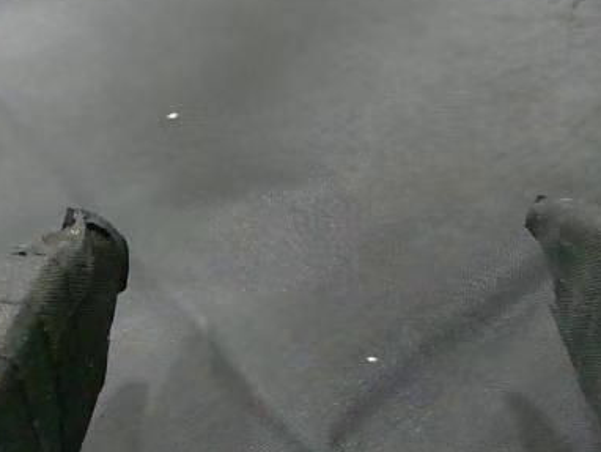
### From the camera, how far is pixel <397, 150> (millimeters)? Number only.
194

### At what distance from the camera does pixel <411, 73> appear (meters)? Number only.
0.222

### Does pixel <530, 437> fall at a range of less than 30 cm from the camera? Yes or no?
Yes

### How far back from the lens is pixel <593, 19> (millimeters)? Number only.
260

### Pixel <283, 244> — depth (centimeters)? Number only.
16.6

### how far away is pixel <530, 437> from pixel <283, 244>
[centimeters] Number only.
7.0

